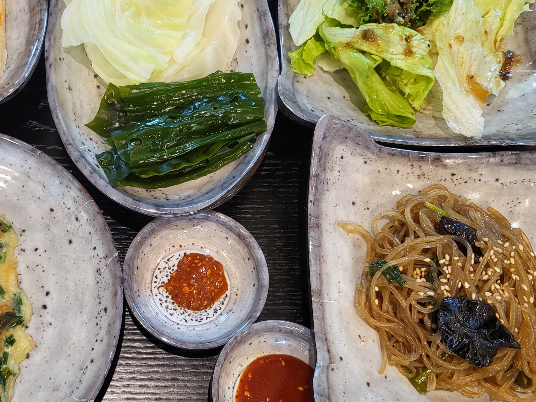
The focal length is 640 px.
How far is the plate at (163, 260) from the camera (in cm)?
39.9
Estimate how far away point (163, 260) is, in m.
0.386
